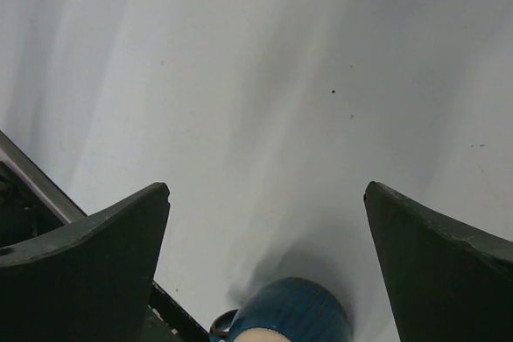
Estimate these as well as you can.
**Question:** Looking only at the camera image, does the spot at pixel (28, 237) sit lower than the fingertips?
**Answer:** Yes.

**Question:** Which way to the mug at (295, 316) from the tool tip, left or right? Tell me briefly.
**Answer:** Relative to my fingers, the mug at (295, 316) is on my right.

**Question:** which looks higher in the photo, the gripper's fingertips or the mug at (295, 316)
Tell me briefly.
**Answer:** In the photo, the gripper's fingertips appear higher than the mug at (295, 316).

